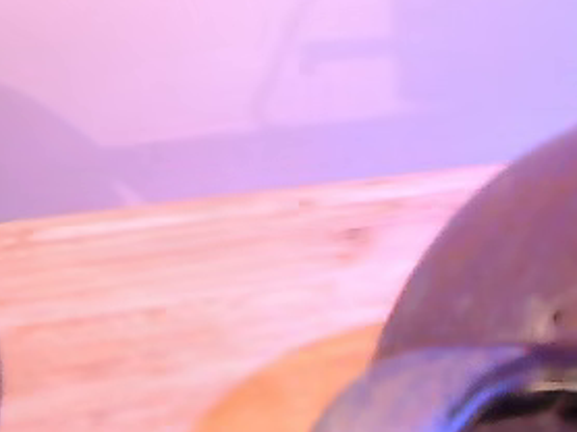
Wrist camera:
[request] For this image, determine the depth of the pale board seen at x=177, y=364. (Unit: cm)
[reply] The camera is 34.0 centimeters from the pale board seen at x=177, y=364.
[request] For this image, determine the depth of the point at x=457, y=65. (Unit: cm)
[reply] The camera is 51.6 centimeters from the point at x=457, y=65.
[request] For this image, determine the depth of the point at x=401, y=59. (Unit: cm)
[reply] The camera is 50.4 centimeters from the point at x=401, y=59.
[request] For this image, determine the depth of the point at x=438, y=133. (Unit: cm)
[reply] The camera is 54.8 centimeters from the point at x=438, y=133.
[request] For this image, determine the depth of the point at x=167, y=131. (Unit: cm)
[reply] The camera is 50.4 centimeters from the point at x=167, y=131.
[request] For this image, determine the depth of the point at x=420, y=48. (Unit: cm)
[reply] The camera is 50.3 centimeters from the point at x=420, y=48.
